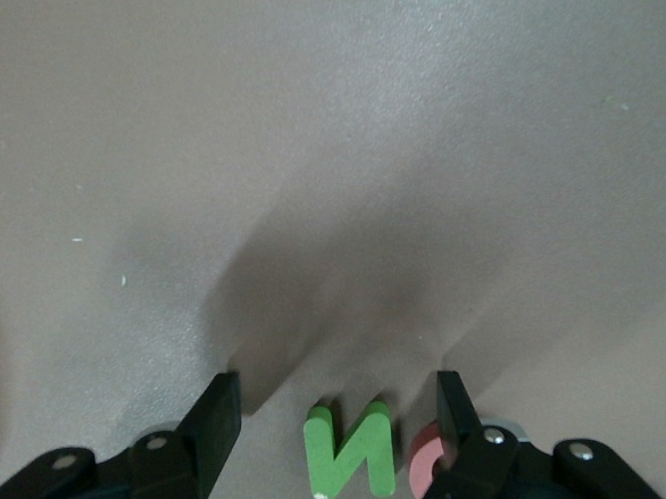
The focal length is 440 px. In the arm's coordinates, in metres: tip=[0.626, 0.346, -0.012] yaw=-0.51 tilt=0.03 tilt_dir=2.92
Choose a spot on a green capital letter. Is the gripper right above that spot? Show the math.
Green capital letter: at (367, 442)
Spot straight below the gripper: (337, 388)
Error right in the picture ~ 0.011 m
Error up in the picture ~ -0.012 m
Picture right, in the arm's axes = (cos(yaw), sin(yaw)) = (cos(-0.51), sin(-0.51)) = (0.873, -0.488)
Picture up, in the arm's axes = (-sin(yaw), cos(yaw)) = (0.488, 0.873)
Move = error right * picture right + error up * picture up = 0.011 * (0.873, -0.488) + (-0.012) * (0.488, 0.873) = (0.004, -0.016) m
Target = tip + move = (0.626, 0.346) + (0.004, -0.016) = (0.630, 0.330) m
Distance to move = sqrt(0.004**2 + (-0.016)**2) = 0.016 m
Lined up (within 0.02 m)? 0.016 < 0.02, so yes
